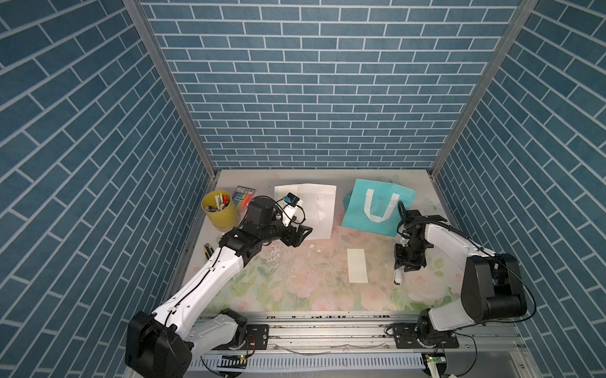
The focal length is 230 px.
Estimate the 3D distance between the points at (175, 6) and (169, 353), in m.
0.932
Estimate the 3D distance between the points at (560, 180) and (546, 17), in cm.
48.2
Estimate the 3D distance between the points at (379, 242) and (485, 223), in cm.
41.0
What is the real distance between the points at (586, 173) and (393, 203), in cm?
50.1
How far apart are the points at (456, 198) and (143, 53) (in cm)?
136.6
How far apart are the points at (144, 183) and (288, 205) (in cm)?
50.3
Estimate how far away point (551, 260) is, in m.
0.654
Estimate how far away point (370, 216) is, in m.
0.928
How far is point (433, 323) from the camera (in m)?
0.642
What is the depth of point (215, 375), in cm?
69.0
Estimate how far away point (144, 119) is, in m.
0.769
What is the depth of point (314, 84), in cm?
90.7
